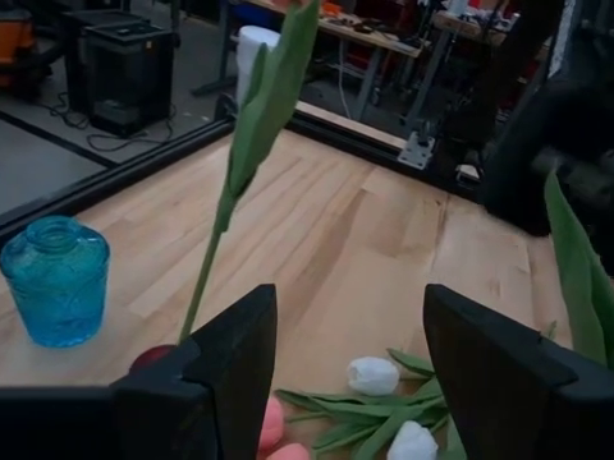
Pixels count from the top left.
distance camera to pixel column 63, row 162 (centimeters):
196.9
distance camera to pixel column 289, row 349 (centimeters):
38.2
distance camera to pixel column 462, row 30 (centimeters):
220.9
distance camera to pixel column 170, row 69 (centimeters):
247.0
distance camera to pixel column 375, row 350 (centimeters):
40.2
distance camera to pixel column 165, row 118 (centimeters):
261.8
